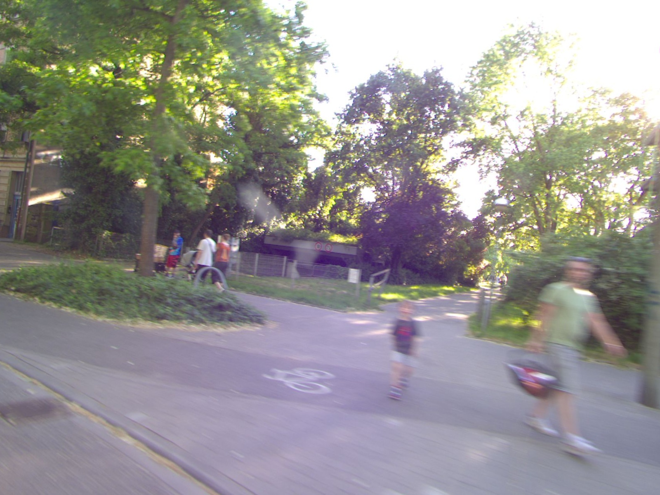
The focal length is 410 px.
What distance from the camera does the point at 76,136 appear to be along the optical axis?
31.7ft

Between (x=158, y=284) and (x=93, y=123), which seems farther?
(x=93, y=123)

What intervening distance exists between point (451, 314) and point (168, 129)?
10076mm

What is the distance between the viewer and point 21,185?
916 inches

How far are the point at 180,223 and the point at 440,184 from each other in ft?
57.1

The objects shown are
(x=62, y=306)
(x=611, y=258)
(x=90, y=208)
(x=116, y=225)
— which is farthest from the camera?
(x=116, y=225)

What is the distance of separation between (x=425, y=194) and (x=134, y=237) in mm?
15716

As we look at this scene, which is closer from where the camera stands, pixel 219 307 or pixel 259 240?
pixel 219 307

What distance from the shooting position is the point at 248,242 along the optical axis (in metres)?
28.8

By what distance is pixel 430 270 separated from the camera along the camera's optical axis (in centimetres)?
3602

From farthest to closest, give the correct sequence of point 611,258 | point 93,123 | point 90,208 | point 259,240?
point 259,240
point 90,208
point 93,123
point 611,258

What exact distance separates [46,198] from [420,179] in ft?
67.4

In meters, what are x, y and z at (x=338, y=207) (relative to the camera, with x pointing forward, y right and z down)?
(40.99, 0.96, -3.86)

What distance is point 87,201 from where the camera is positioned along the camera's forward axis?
18865 mm

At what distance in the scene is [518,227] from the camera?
158ft

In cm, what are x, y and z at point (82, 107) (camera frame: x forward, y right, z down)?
(842, -487, -265)

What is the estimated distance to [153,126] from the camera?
941cm

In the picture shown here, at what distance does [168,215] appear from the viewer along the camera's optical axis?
22.1 metres

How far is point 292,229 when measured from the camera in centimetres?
2921

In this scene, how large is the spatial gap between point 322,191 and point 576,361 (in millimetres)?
31819

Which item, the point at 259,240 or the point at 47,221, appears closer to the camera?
the point at 47,221

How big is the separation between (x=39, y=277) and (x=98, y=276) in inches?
54.0

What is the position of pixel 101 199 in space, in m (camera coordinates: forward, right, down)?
(18.80, -10.11, -2.04)
